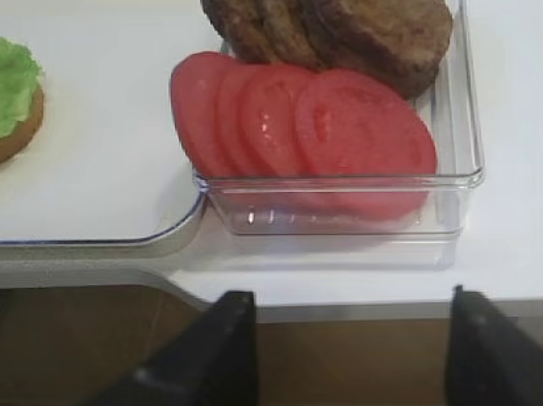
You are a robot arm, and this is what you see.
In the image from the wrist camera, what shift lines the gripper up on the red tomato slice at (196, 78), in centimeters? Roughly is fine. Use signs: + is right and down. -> (-7, -1)
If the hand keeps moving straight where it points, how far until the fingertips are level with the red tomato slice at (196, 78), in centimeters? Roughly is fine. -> 20
